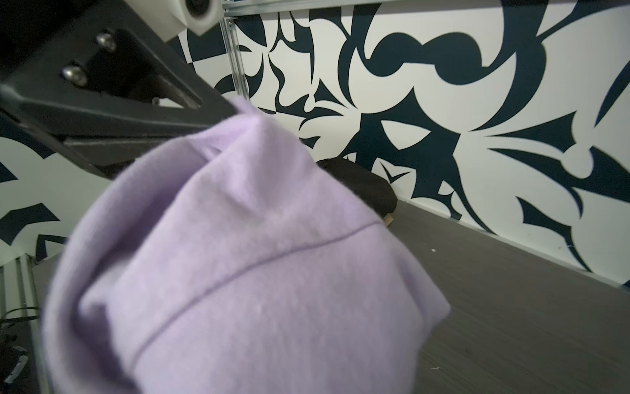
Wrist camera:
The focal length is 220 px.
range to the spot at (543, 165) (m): 0.40
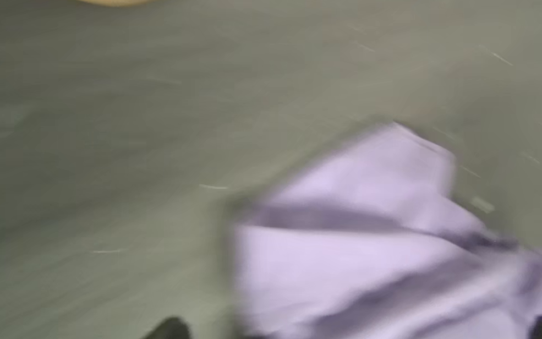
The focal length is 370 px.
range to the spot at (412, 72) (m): 0.30
